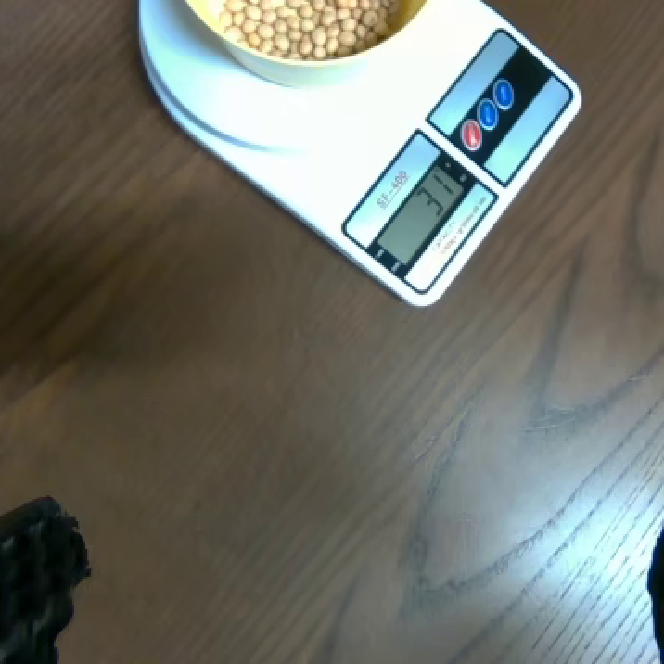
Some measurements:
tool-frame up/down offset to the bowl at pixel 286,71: 5.9 centimeters up
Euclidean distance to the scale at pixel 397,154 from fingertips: 24.6 centimeters
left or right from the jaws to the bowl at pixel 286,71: left
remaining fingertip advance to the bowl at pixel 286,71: 21.3 centimeters
